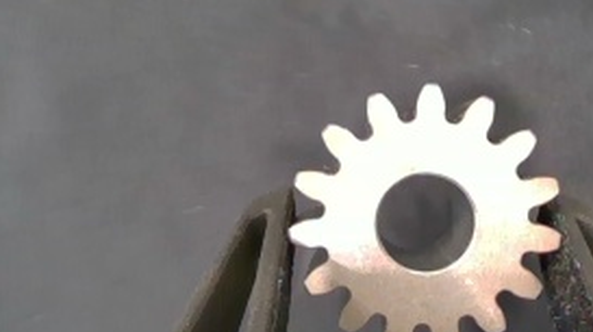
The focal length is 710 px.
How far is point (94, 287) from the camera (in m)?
0.174
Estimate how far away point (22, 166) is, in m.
0.171
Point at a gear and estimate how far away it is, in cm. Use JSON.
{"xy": [439, 148], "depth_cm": 10.6}
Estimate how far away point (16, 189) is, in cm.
17.1
